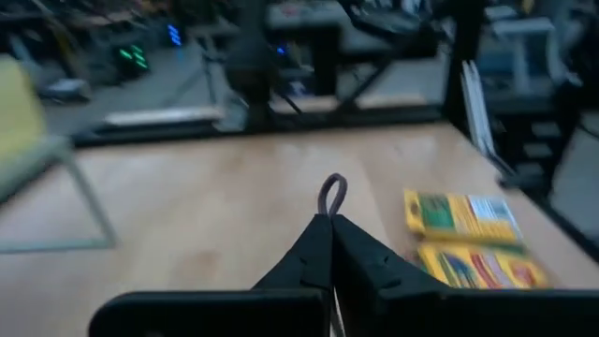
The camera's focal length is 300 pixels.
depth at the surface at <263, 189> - 42.7 centimeters
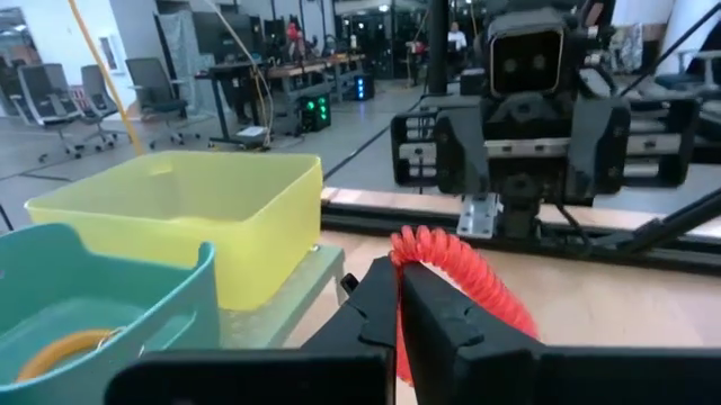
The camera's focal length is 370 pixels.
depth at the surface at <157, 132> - 481.7 centimeters
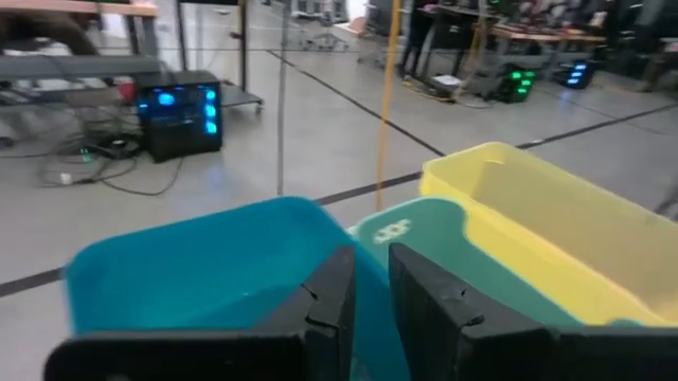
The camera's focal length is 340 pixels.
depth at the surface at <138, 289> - 17.1 centimeters
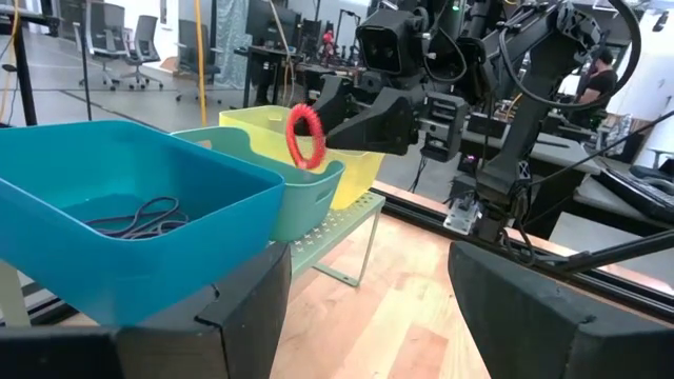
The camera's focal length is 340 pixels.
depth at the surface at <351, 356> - 36.7 centimeters
